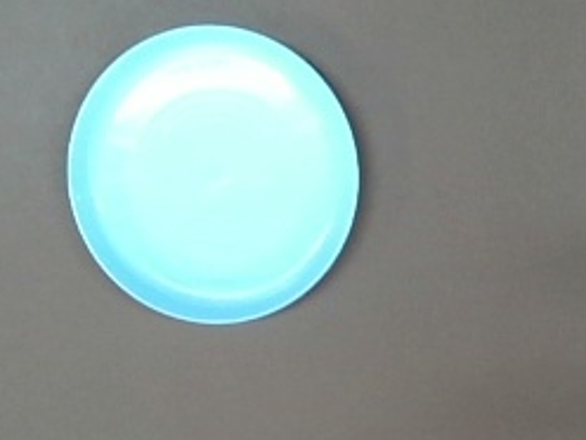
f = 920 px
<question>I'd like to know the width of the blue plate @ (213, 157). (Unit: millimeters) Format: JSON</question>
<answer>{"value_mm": 183}</answer>
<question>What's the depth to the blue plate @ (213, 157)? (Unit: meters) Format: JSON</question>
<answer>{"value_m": 0.581}</answer>
